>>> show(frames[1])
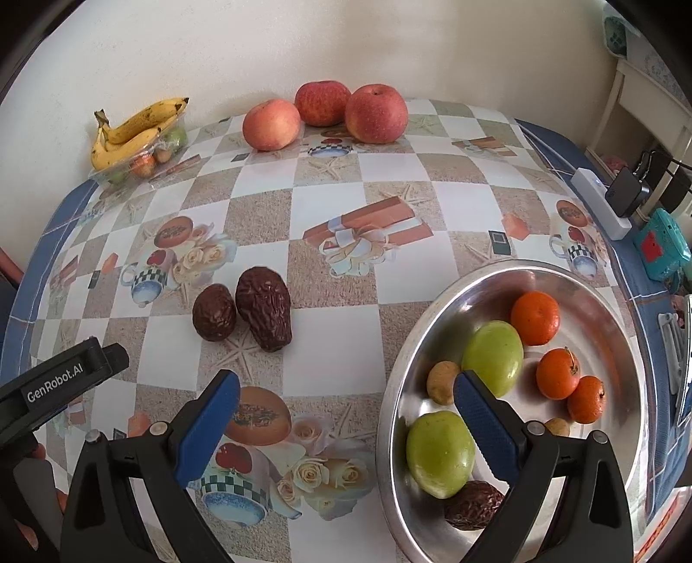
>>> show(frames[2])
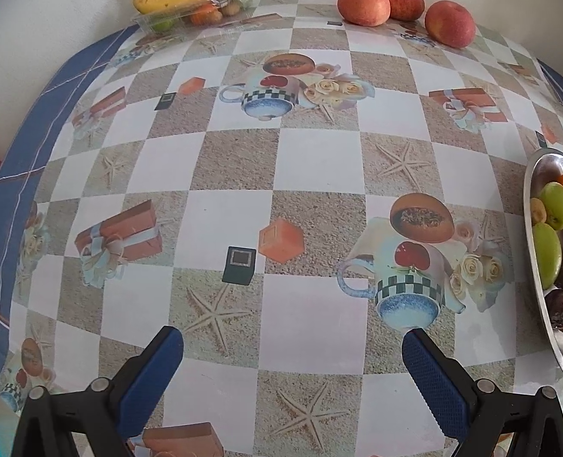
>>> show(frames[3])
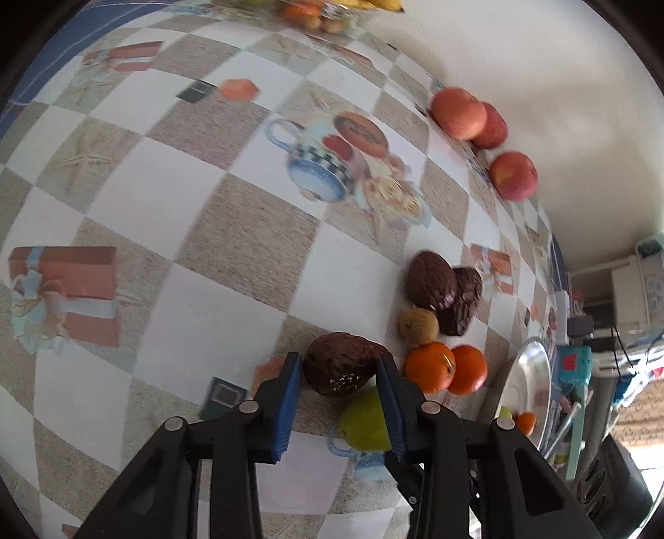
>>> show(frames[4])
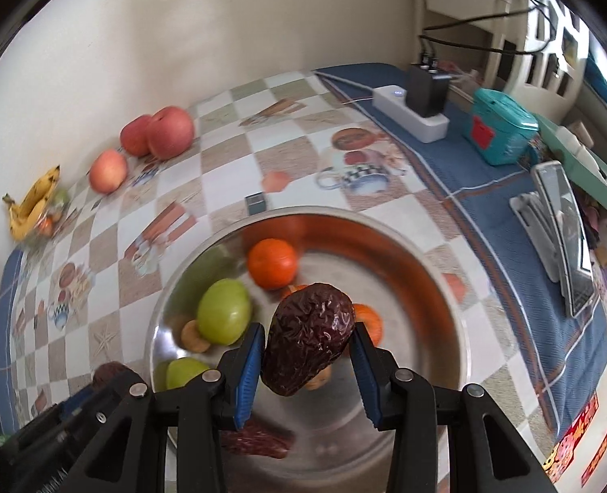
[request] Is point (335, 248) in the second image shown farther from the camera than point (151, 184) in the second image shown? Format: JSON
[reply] {"estimate": false}
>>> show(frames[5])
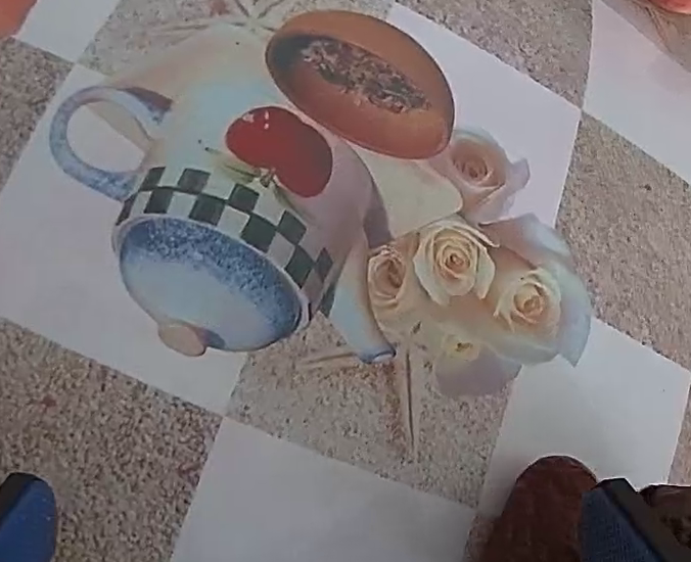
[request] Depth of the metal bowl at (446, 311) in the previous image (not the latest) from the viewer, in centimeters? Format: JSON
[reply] {"estimate_cm": 14.2}
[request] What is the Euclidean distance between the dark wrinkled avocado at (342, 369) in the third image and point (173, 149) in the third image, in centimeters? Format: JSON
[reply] {"estimate_cm": 15.4}
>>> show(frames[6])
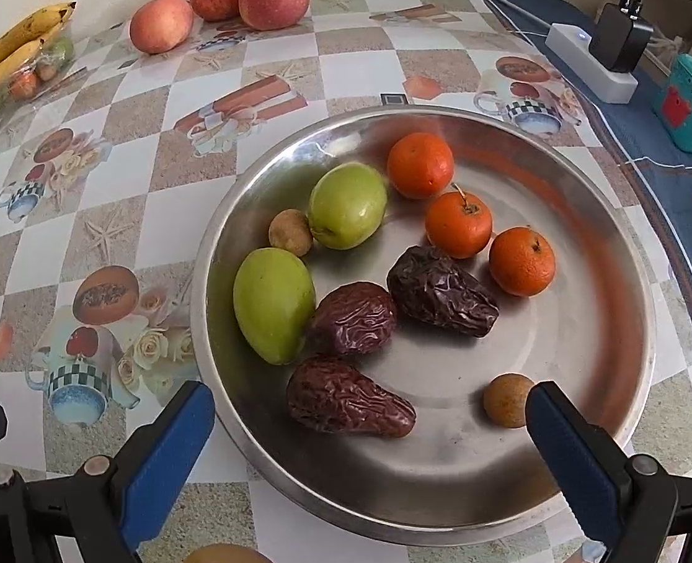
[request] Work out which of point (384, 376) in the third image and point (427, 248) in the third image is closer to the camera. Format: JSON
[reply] {"estimate": "point (384, 376) in the third image"}
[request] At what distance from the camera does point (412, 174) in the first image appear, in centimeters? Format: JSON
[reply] {"estimate_cm": 23.5}
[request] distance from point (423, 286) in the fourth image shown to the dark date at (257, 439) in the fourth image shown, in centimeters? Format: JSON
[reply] {"estimate_cm": 15.5}
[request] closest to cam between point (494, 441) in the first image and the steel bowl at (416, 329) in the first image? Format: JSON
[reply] {"estimate": "point (494, 441) in the first image"}
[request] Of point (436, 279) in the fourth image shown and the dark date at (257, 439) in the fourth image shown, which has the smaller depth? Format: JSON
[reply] {"estimate": "dark date at (257, 439) in the fourth image shown"}
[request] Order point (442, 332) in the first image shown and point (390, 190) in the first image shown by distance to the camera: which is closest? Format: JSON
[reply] {"estimate": "point (442, 332) in the first image shown"}
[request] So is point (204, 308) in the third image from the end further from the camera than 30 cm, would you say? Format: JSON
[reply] {"estimate": false}
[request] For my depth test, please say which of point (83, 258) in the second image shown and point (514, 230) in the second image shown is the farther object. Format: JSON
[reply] {"estimate": "point (83, 258) in the second image shown"}
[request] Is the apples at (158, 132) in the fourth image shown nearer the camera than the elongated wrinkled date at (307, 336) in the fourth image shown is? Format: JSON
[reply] {"estimate": false}
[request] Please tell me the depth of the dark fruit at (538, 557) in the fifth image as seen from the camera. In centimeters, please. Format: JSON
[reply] {"estimate_cm": 12.3}
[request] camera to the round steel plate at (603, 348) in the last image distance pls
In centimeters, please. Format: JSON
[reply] {"estimate_cm": 16.5}
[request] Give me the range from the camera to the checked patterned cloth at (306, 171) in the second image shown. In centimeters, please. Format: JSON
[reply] {"estimate_cm": 19.1}
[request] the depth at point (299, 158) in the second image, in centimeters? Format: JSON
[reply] {"estimate_cm": 19.6}
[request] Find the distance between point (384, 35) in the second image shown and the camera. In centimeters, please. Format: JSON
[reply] {"estimate_cm": 25.4}
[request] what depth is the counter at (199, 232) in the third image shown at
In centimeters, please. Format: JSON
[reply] {"estimate_cm": 11.5}
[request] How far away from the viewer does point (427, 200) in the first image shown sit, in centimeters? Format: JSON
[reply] {"estimate_cm": 21.9}
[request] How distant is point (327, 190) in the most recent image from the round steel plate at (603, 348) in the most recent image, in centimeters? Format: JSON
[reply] {"estimate_cm": 16.7}
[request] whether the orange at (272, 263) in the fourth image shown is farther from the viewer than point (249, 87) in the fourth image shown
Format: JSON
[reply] {"estimate": false}
